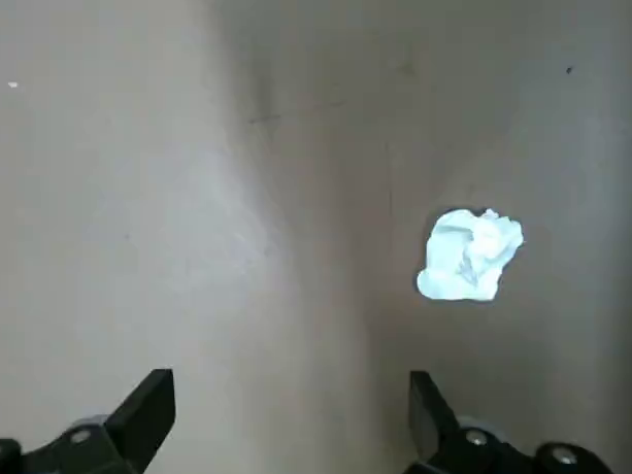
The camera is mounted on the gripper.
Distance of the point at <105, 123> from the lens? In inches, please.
About 9.8 inches.
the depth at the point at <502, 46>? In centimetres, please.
I'd estimate 23.6 centimetres.
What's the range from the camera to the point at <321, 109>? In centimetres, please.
24.8 centimetres, roughly.
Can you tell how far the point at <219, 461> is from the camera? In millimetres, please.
Its depth is about 350 millimetres.
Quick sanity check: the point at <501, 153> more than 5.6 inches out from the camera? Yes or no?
Yes
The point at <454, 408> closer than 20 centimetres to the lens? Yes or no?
No
